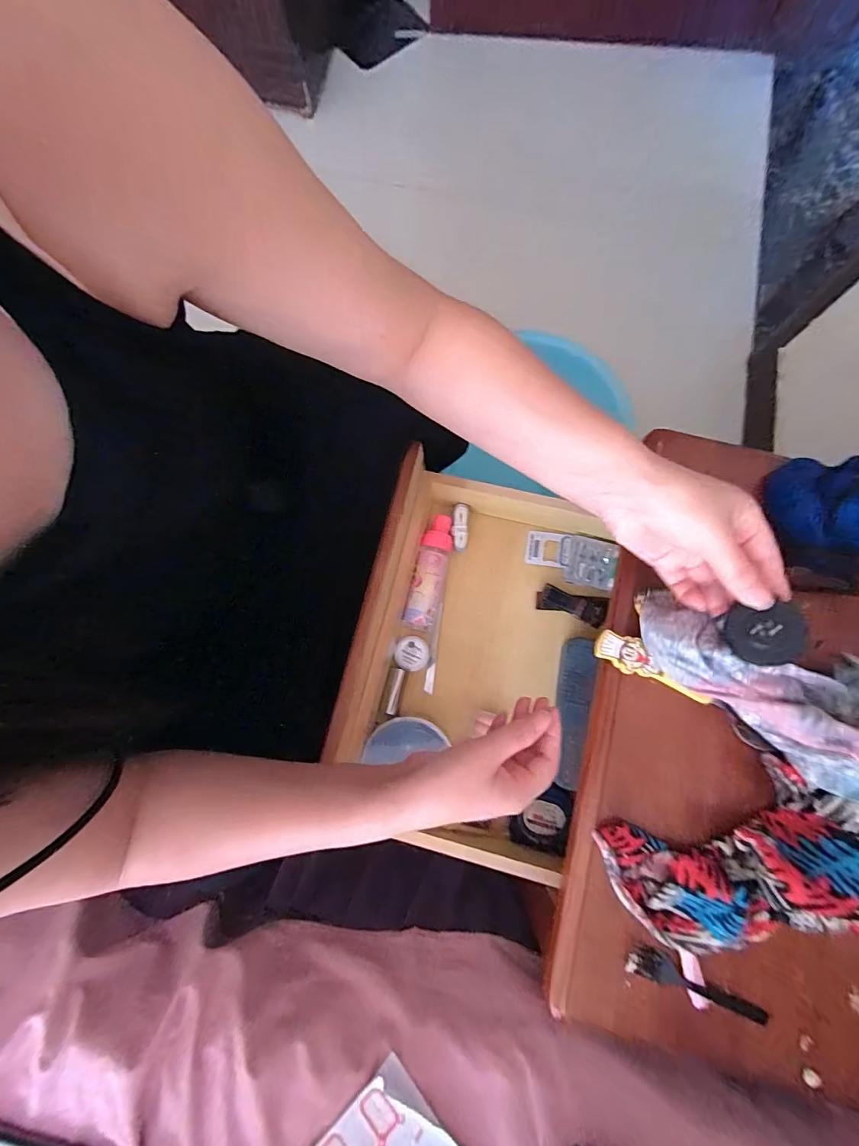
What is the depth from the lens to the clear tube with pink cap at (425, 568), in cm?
51.7
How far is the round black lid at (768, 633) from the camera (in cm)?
28.3
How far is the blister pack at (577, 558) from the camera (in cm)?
52.2
